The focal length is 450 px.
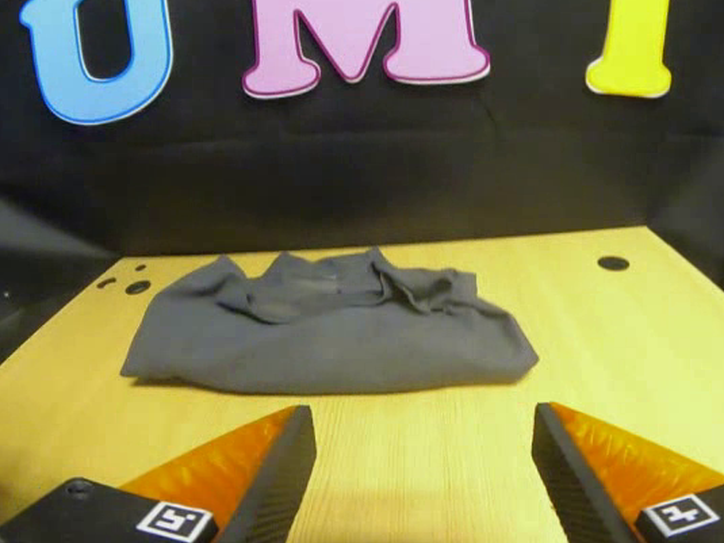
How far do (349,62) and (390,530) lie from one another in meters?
0.62

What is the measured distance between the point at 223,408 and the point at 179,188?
468 mm

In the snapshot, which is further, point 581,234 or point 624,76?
point 581,234

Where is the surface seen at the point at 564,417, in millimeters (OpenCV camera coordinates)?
(68, 59, 130)

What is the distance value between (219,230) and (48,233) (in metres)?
0.47

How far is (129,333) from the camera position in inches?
23.98

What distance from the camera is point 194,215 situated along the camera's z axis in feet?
2.52

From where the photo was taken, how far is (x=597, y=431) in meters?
0.12

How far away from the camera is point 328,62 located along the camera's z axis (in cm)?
54.6

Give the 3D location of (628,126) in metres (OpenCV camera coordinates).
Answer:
(0.435, -0.263, 0.575)

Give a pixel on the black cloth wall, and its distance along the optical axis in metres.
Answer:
(409, 178), 0.679 metres

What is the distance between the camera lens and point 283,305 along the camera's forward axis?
642 millimetres

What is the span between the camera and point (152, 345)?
0.52 meters

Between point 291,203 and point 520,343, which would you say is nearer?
point 520,343

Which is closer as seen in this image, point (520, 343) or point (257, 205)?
point (520, 343)

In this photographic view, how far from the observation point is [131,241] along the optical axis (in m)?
0.83

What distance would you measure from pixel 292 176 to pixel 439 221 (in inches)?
10.44

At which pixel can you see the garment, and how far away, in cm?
(328, 343), 52.8 cm

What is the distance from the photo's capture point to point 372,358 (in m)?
0.48
